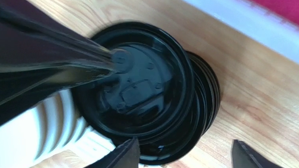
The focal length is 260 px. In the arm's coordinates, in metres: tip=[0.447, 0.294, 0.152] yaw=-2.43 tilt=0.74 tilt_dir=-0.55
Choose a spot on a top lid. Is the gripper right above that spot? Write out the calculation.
Top lid: at (141, 87)
Where the gripper would land: (204, 123)
Offset right in the picture ~ -0.047 m
Offset up in the picture ~ 0.030 m
Picture right, in the arm's axes = (cos(yaw), sin(yaw)) = (cos(-2.43), sin(-2.43)) = (-0.757, -0.653)
Picture up, in the arm's axes = (-sin(yaw), cos(yaw)) = (0.653, -0.757)
Move = offset right * picture right + offset up * picture up = -0.047 * (-0.757, -0.653) + 0.030 * (0.653, -0.757) = (0.055, 0.008) m
Goal = tip + move = (0.447, 0.294) + (0.055, 0.008) = (0.502, 0.302) m
Distance to move = sqrt(0.055**2 + 0.008**2) = 0.056 m
Lined up (within 0.02 m)? 0.056 >= 0.02, so no
